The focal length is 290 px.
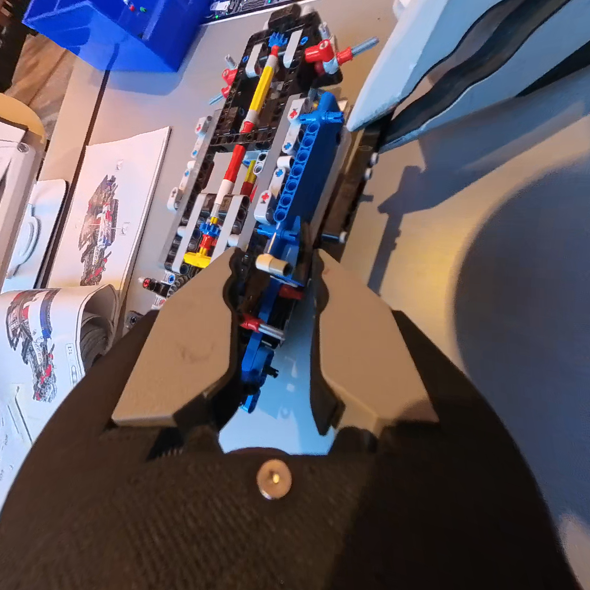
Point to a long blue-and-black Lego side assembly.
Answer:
[306, 165]

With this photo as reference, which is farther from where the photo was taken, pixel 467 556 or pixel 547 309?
pixel 547 309

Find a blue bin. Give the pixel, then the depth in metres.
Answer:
(113, 5), 0.440 metres

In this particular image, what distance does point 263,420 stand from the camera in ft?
0.678

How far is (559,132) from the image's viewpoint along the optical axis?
0.153 meters

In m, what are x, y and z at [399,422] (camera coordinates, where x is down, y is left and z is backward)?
(0.027, -0.022, -0.066)

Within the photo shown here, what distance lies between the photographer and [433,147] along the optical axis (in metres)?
0.181

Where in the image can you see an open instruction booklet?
(109,210)

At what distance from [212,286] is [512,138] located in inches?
7.16

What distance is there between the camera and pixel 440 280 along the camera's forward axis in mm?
169

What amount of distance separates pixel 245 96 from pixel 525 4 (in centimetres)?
14.5

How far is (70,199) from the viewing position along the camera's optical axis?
1.409 feet

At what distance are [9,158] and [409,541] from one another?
0.545 metres

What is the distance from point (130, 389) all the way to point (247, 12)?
400 millimetres

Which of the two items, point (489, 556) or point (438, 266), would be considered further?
point (438, 266)

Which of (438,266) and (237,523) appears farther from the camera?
(438,266)

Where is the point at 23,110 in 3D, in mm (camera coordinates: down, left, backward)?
(-260, 383, -366)

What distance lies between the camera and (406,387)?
0.073 m

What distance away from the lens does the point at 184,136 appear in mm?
309

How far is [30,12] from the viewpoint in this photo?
14.89 inches
